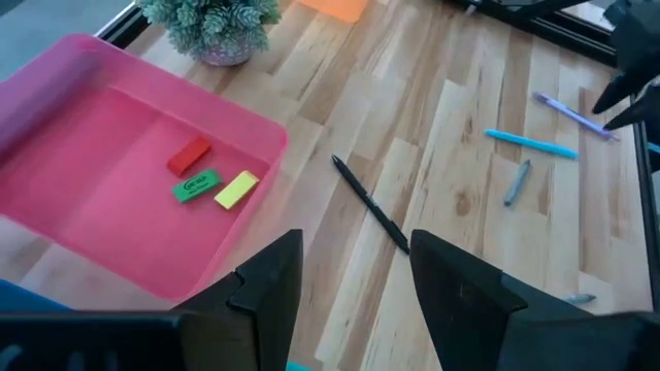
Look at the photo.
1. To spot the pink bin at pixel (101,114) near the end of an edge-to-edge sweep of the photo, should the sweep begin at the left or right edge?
right
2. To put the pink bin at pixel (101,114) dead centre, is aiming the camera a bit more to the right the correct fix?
no
